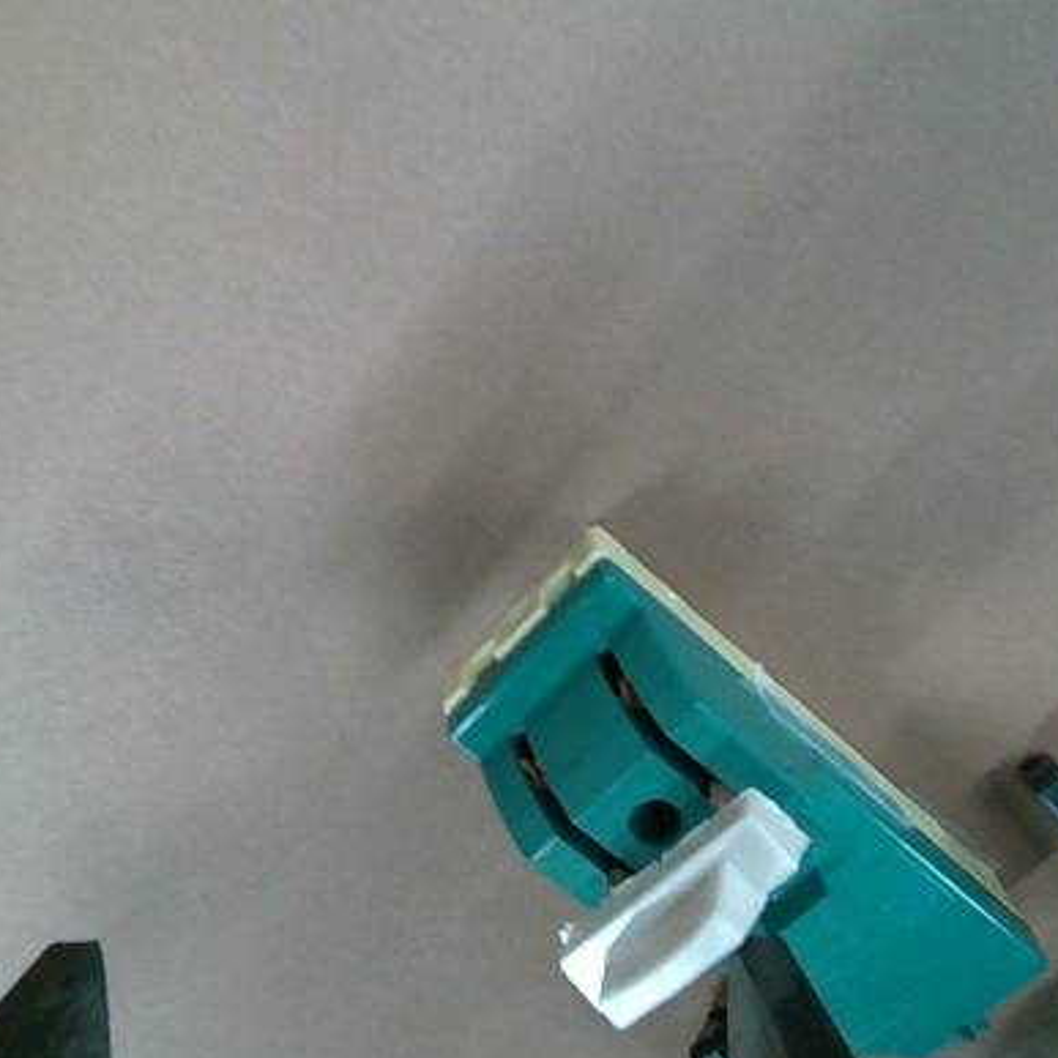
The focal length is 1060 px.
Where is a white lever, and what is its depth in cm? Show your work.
Pixel: (687, 909)
Endpoints: (581, 993), (798, 826)
Span in the image = √((798 - 581)² + (993 - 826)²) = 274 px
True span ≈ 4.0 cm
Distance = focal length · true span / span in the image = 1060 · 4.0 / 274 = 15.5 cm
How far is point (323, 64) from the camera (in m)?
0.18
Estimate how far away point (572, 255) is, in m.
0.19
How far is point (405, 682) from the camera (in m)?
0.22
